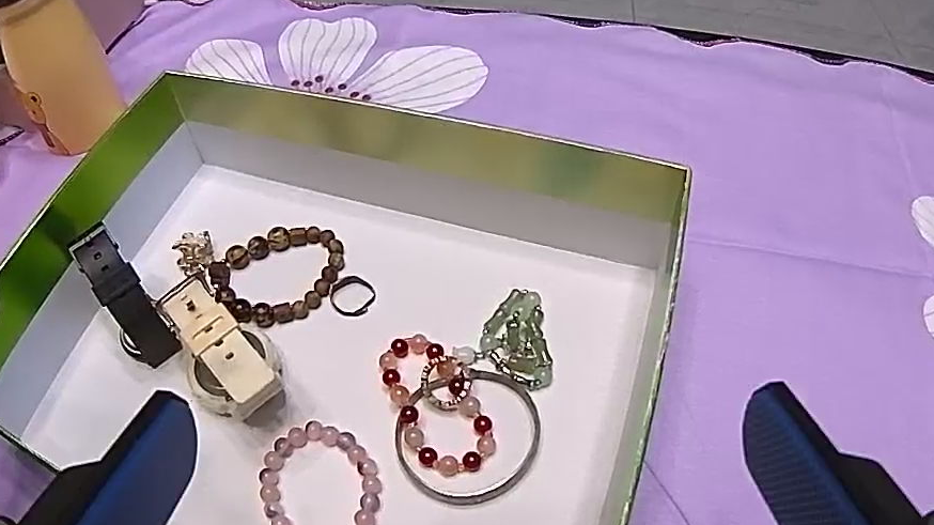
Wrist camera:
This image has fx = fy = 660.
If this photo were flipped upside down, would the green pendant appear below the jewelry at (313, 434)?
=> Yes.
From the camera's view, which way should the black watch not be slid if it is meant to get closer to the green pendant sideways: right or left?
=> Left.
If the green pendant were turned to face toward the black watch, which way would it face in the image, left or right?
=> Left.
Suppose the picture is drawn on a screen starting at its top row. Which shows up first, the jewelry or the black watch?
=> The black watch.
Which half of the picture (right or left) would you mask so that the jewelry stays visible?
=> Right.
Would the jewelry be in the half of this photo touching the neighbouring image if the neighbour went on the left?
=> Yes.
